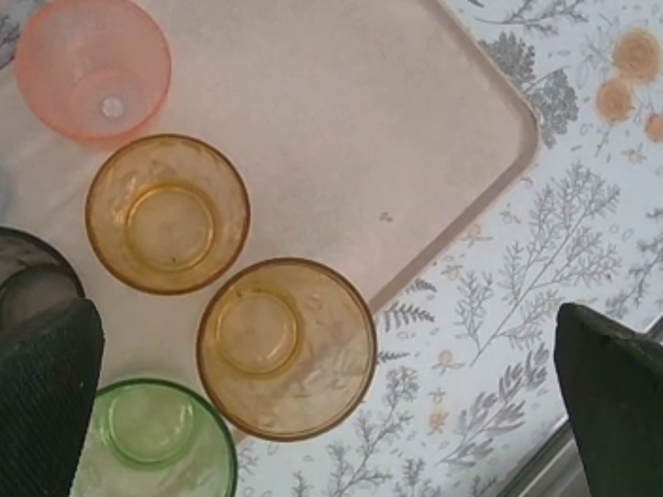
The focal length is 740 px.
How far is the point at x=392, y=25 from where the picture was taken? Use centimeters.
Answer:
Somewhere near 50.3 cm.
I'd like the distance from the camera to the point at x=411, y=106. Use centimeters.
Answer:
Its depth is about 50.3 cm.
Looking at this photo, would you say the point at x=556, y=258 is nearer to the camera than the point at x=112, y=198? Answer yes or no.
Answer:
No.
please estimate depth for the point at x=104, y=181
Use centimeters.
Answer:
Estimated at 37.9 cm.
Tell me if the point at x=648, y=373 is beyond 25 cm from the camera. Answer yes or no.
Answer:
No.
